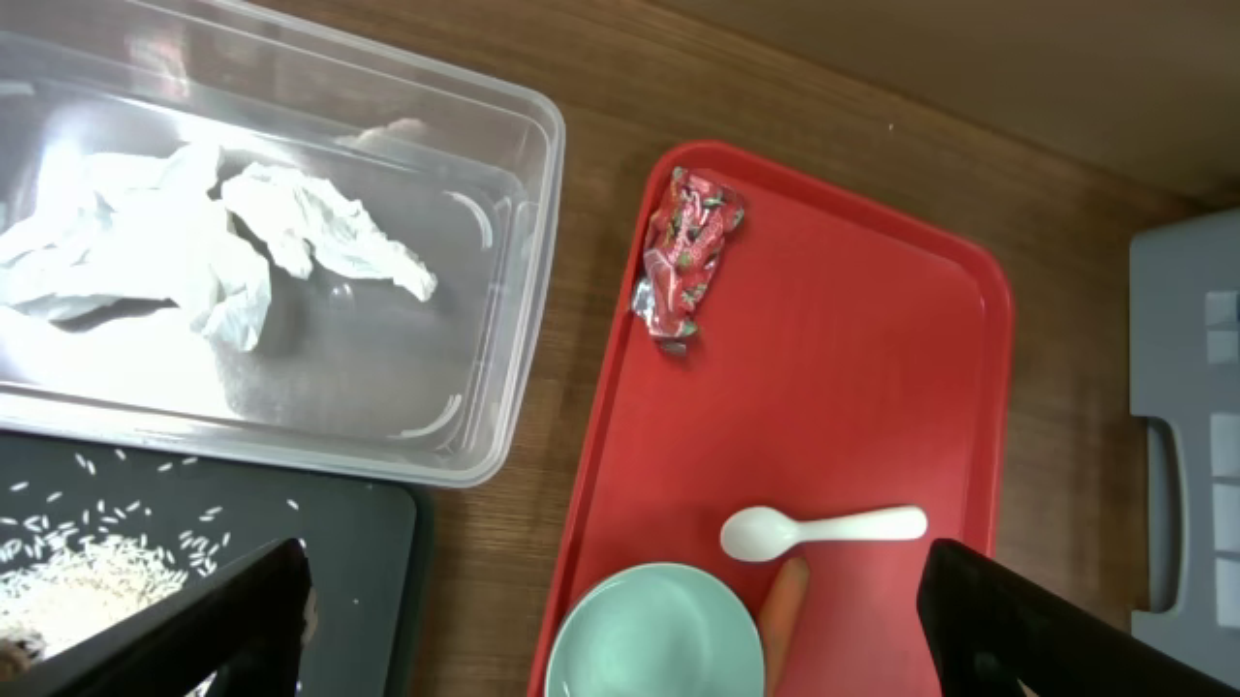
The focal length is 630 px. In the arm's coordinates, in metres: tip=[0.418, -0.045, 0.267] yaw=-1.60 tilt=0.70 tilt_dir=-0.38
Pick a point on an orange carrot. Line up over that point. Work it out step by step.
Orange carrot: pixel (781, 608)
Where the gripper would land: (483, 497)
Offset right in the image: about 0.176 m
Offset up in the image: about -0.065 m
Image right, in the arm's axes = (cos(yaw), sin(yaw)) = (cos(-1.60), sin(-1.60)) = (-0.029, -1.000)
Image up, in the arm's axes = (-sin(yaw), cos(yaw)) = (1.000, -0.029)
Move = offset right * image right + offset up * image up = 0.176 * (-0.029, -1.000) + (-0.065) * (1.000, -0.029) = (-0.070, -0.174) m
New position = tip + move = (0.418, -0.045) + (-0.070, -0.174) = (0.348, -0.219) m
Distance to move = sqrt((-0.070)^2 + (-0.174)^2) = 0.188 m
Lined up already (within 0.02 m)? 0.188 >= 0.02, so no
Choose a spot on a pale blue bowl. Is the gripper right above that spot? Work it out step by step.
Pale blue bowl: pixel (655, 639)
Where the gripper would land: (483, 497)
Offset right in the image: about 0.098 m
Offset up in the image: about -0.078 m
Image right, in the arm's axes = (cos(yaw), sin(yaw)) = (cos(-1.60), sin(-1.60)) = (-0.029, -1.000)
Image up, in the arm's axes = (-sin(yaw), cos(yaw)) = (1.000, -0.029)
Move = offset right * image right + offset up * image up = 0.098 * (-0.029, -1.000) + (-0.078) * (1.000, -0.029) = (-0.081, -0.096) m
New position = tip + move = (0.418, -0.045) + (-0.081, -0.096) = (0.337, -0.141) m
Distance to move = sqrt((-0.081)^2 + (-0.096)^2) = 0.126 m
Lined up (within 0.02 m)? 0.126 >= 0.02, so no
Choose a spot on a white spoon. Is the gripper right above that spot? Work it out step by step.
White spoon: pixel (760, 533)
Where the gripper would land: (483, 497)
Offset right in the image: about 0.167 m
Offset up in the image: about -0.021 m
Image right, in the arm's axes = (cos(yaw), sin(yaw)) = (cos(-1.60), sin(-1.60)) = (-0.029, -1.000)
Image up, in the arm's axes = (-sin(yaw), cos(yaw)) = (1.000, -0.029)
Move = offset right * image right + offset up * image up = 0.167 * (-0.029, -1.000) + (-0.021) * (1.000, -0.029) = (-0.026, -0.166) m
New position = tip + move = (0.418, -0.045) + (-0.026, -0.166) = (0.392, -0.211) m
Distance to move = sqrt((-0.026)^2 + (-0.166)^2) = 0.168 m
Lined up (within 0.02 m)? 0.168 >= 0.02, so no
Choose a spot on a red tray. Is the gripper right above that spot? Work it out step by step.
Red tray: pixel (824, 413)
Where the gripper would land: (483, 497)
Offset right in the image: about 0.224 m
Offset up in the image: about 0.056 m
Image right, in the arm's axes = (cos(yaw), sin(yaw)) = (cos(-1.60), sin(-1.60)) = (-0.029, -1.000)
Image up, in the arm's axes = (-sin(yaw), cos(yaw)) = (1.000, -0.029)
Move = offset right * image right + offset up * image up = 0.224 * (-0.029, -1.000) + 0.056 * (1.000, -0.029) = (0.050, -0.226) m
New position = tip + move = (0.418, -0.045) + (0.050, -0.226) = (0.468, -0.271) m
Distance to move = sqrt(0.050^2 + (-0.226)^2) = 0.231 m
Lined up (within 0.02 m)? 0.231 >= 0.02, so no
